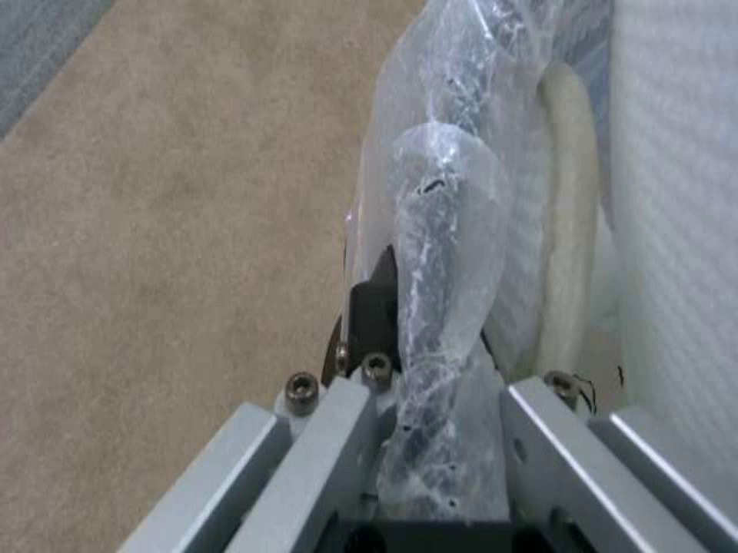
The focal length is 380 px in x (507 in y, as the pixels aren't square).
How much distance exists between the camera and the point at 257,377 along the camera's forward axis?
45.4 centimetres

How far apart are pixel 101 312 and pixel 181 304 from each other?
0.094 metres

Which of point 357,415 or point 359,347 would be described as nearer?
point 357,415

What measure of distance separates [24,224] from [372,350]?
0.616 metres

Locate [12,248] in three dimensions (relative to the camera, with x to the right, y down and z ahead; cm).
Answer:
(-47.1, -2.8, 47.9)

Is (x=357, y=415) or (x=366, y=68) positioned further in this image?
(x=366, y=68)

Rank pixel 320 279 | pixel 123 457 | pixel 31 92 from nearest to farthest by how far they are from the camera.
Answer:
pixel 123 457
pixel 320 279
pixel 31 92

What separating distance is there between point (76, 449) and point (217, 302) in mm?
188

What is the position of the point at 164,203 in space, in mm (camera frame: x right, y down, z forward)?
(-301, -80, 538)

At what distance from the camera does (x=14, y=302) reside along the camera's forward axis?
0.450 meters

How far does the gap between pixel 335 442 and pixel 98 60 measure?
2.637 feet

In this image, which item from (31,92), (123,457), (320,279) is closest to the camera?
(123,457)

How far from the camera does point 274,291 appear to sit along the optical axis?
50.7 cm

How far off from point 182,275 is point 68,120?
0.999 feet

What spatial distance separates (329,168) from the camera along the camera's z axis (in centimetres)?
61.6

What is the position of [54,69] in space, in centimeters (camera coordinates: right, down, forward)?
(-53.6, -26.5, 62.0)

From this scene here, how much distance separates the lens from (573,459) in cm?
6.9

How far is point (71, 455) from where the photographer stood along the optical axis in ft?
1.271

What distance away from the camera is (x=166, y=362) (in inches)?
17.46

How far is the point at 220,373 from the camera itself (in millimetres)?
449

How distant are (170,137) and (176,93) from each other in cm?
8.5

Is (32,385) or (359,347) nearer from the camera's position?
(359,347)

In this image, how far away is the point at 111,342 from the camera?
17.45 inches
